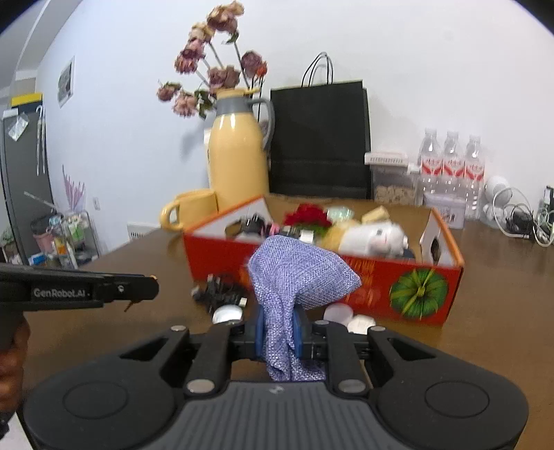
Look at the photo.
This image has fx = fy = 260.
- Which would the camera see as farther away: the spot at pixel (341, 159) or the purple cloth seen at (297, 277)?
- The spot at pixel (341, 159) is further.
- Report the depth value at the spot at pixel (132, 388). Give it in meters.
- Around 0.049 meters.
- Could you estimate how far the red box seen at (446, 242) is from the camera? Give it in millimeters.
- 259 millimeters from the camera.
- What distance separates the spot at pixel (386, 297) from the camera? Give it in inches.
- Approximately 9.2 inches.
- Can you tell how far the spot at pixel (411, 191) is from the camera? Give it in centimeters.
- I'd say 51.7 centimeters.
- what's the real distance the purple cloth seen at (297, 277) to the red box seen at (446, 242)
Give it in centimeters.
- Roughly 22.1 centimeters.
